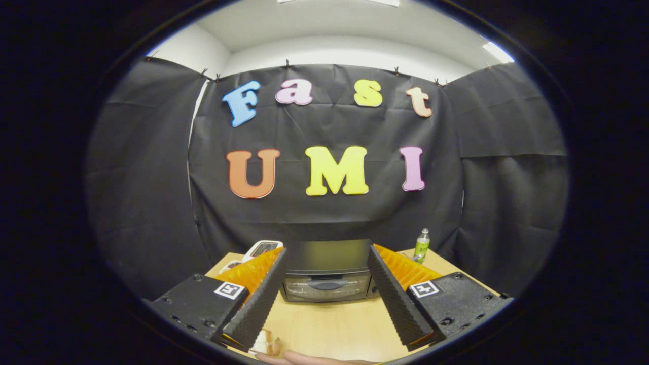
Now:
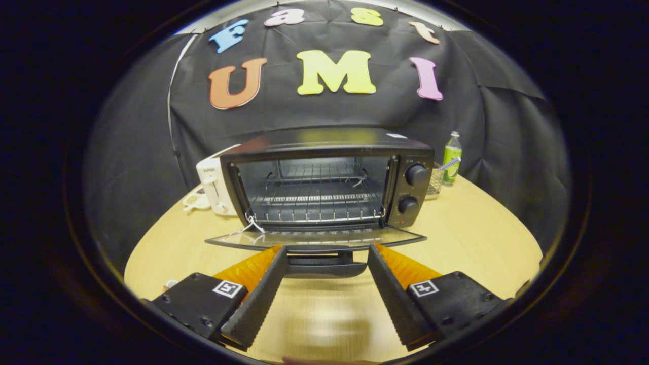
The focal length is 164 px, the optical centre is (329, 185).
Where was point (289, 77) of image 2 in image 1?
[299, 176]
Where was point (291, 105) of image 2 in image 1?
[301, 202]
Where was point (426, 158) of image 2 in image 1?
hidden
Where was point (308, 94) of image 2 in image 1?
[314, 195]
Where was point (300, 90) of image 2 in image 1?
[308, 191]
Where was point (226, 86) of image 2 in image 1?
[244, 174]
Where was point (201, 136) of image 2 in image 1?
[222, 216]
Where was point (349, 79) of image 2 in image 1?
[348, 180]
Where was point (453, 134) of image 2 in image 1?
[423, 231]
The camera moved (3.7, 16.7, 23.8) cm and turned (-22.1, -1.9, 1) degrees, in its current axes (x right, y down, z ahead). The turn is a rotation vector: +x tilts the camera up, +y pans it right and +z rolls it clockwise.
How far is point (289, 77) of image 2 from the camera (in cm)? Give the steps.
In image 1: (299, 176)
Lens distortion: too large to triangulate
Depth by eye ≈ 53.4 cm
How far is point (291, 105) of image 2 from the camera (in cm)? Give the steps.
In image 1: (301, 202)
Lens distortion: too large to triangulate
Depth by eye ≈ 58.4 cm
